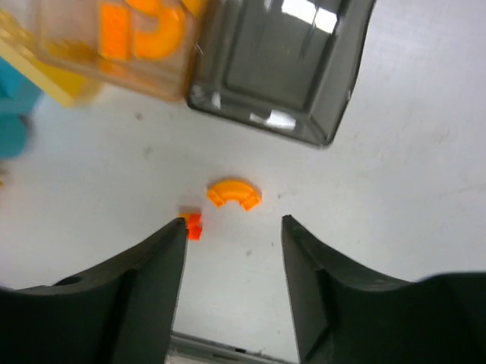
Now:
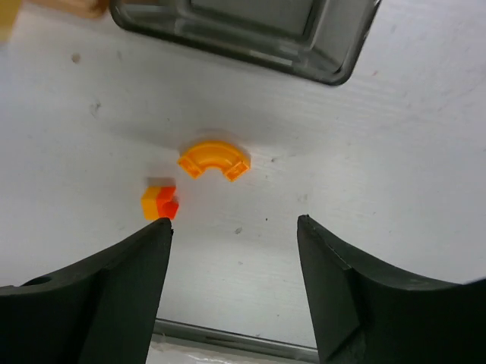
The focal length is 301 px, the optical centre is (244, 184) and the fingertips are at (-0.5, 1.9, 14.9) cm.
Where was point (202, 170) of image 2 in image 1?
[224, 201]
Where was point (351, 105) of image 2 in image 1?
[339, 158]
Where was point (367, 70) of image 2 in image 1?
[349, 132]
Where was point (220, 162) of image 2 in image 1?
[238, 196]
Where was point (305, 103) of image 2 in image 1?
[304, 156]
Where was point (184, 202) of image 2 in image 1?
[207, 227]
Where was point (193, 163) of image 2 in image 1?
[217, 195]
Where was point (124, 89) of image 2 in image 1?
[170, 139]
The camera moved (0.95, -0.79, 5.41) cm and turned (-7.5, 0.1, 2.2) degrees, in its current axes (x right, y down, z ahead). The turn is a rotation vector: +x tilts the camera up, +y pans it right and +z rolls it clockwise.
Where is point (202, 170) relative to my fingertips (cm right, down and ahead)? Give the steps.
In image 1: (224, 201)
Lens distortion: small
Without the rotation = (224, 201) rotated by (7.5, -0.1, -2.2) degrees = (223, 162)
Shift in x = 223 − 202 = 21 px
Pixels from centre = 223 − 244 = -21 px
Depth = (focal length × move right − pixels from centre × move ahead) ÷ shift = (301 × 0.95 − (-21) × 5.41) ÷ 21 = (285.95 − (-113.61)) ÷ 21 = 399.56 ÷ 21 = 19.0 cm
Right of the camera = (x − centre x) × depth ÷ focal length = (202 − 244) × 19.0 ÷ 301 = -2.7 cm
Down from the camera = (y − centre y) × depth ÷ focal length = (170 − 184) × 19.0 ÷ 301 = -0.9 cm
From the fingertips = (right, down, depth) − fingertips = (-2.7, -0.9, 19.0) − (-0.5, 1.9, 14.9) = (-2.2, -2.8, 4.1) cm
Would the fingertips close on that exact spot? no
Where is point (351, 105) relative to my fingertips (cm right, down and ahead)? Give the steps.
In image 1: (339, 158)
Lens distortion: small, but the shift is too small to rely on once the turn is undone
Depth by eye ≈ 16.7 cm
Right of the camera = (x − centre x) × depth ÷ focal length = (351 − 244) × 16.7 ÷ 301 = 5.9 cm
Down from the camera = (y − centre y) × depth ÷ focal length = (105 − 184) × 16.7 ÷ 301 = -4.4 cm
From the fingertips = (right, down, depth) − fingertips = (5.9, -4.4, 16.7) − (-0.5, 1.9, 14.9) = (6.4, -6.3, 1.8) cm
Would the fingertips close on that exact spot? no
